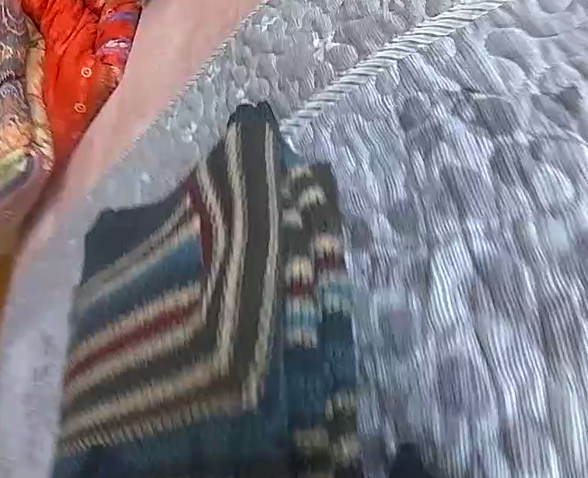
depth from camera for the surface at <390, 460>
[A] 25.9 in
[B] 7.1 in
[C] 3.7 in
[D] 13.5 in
[B]
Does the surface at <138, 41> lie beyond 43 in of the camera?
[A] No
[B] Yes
[A]
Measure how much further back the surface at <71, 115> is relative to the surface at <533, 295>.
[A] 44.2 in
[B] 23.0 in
[B]
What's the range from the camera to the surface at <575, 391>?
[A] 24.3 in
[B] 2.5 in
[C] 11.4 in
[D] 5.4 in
[D]
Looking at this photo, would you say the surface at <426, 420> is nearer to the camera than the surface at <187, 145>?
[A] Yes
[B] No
[A]
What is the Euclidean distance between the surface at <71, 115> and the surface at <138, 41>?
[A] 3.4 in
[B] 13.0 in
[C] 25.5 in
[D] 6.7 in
[D]
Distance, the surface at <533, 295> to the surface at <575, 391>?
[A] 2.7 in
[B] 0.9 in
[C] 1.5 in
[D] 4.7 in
[C]
